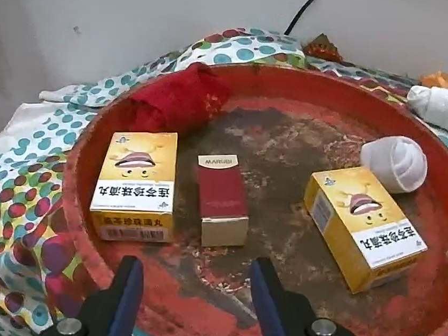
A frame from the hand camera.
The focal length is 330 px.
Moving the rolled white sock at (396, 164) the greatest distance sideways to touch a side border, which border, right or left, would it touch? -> left
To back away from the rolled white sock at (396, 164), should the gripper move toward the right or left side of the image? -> left
